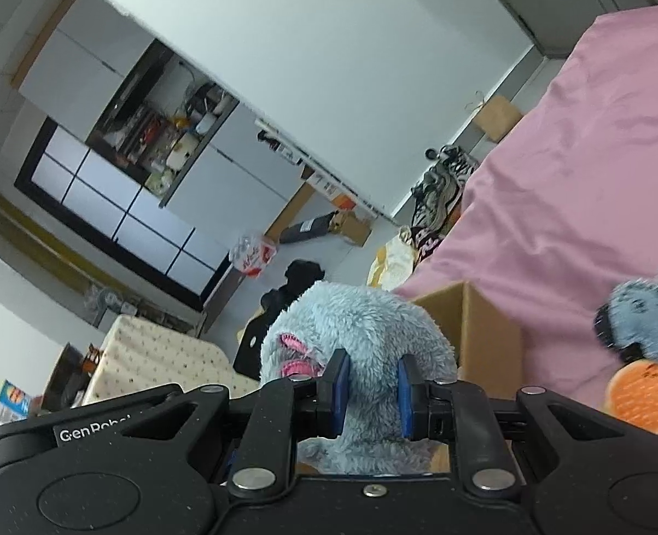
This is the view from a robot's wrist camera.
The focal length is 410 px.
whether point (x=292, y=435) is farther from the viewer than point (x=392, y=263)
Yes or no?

no

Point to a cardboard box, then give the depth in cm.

(x=489, y=335), 26.7cm

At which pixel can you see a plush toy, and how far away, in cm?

(x=358, y=330), 14.0cm

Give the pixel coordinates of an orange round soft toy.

(x=645, y=395)

